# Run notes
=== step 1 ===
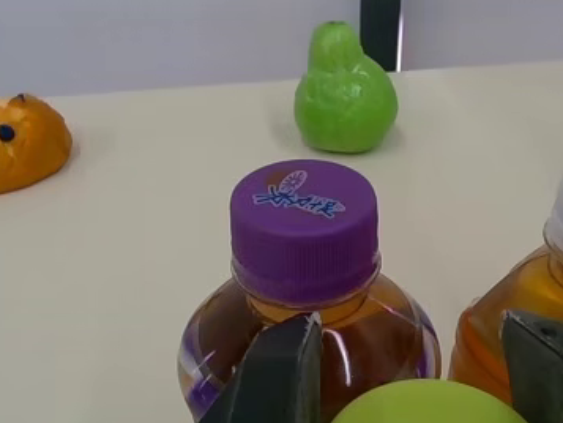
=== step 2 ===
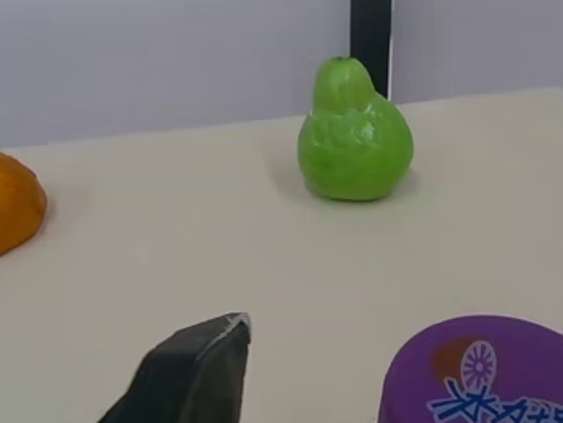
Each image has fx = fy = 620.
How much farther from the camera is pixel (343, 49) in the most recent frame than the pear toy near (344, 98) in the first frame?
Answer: 26 cm
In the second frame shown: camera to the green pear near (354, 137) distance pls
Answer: 38 cm
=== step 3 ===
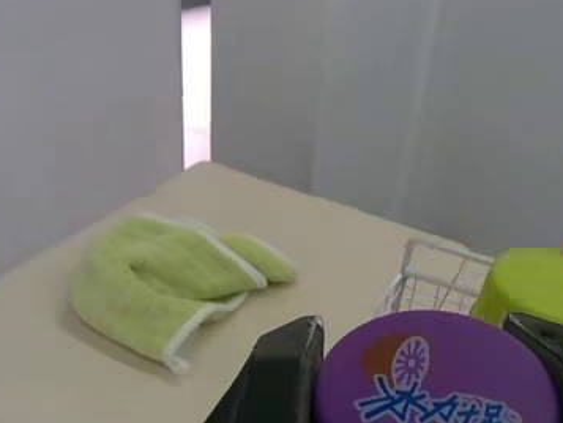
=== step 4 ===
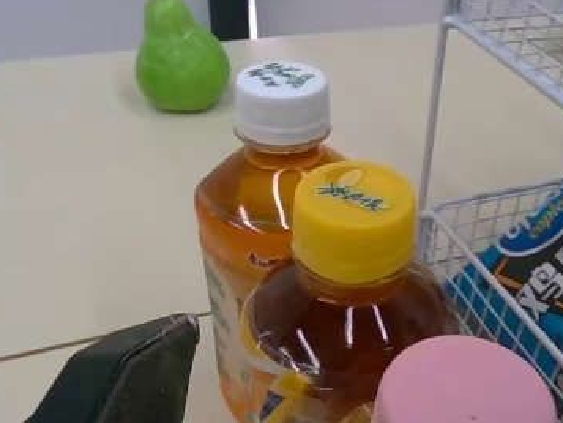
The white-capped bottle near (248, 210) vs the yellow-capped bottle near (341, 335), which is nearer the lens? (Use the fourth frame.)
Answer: The yellow-capped bottle
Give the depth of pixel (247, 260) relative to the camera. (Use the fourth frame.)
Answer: 21 cm
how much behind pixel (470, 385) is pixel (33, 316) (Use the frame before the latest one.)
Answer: 50 cm
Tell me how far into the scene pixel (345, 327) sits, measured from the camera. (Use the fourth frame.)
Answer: 16 cm
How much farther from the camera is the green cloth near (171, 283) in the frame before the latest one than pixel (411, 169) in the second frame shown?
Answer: 12 cm
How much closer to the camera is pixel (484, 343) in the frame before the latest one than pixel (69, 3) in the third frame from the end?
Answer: 55 cm
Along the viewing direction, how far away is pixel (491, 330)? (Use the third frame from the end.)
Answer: 8 cm
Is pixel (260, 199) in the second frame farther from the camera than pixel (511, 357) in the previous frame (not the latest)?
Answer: Yes
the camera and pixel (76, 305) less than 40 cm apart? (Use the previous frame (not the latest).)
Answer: No
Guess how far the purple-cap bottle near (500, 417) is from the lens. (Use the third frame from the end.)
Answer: 6 cm
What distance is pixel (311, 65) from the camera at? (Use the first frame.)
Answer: 45 cm
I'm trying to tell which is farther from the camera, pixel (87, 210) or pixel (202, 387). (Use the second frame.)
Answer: Pixel (87, 210)
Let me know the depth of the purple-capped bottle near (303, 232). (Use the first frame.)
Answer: 11 cm
